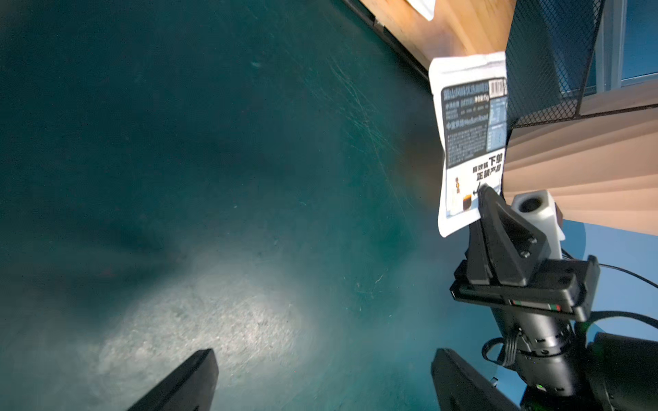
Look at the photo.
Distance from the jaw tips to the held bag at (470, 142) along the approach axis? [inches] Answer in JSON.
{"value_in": 4.8}
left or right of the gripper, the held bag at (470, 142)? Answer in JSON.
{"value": "right"}
